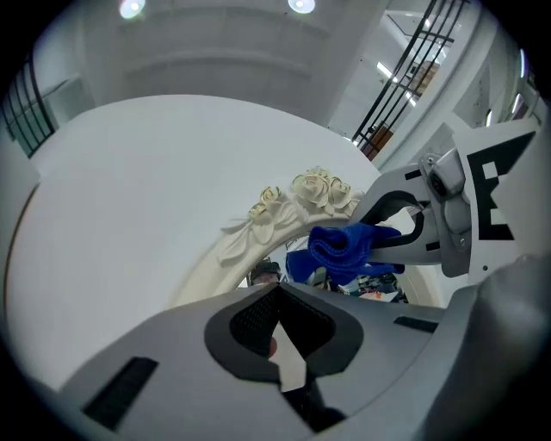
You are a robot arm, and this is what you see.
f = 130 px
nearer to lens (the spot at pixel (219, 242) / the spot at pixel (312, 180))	The spot at pixel (219, 242).
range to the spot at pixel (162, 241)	4.4 inches.
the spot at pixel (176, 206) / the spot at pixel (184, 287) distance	3.8 inches.
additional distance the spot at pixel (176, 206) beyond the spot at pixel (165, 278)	1.6 inches.
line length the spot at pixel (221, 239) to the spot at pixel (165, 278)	2.7 inches.
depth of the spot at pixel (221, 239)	4.9 inches.
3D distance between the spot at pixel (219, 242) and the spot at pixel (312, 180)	5.6 inches.
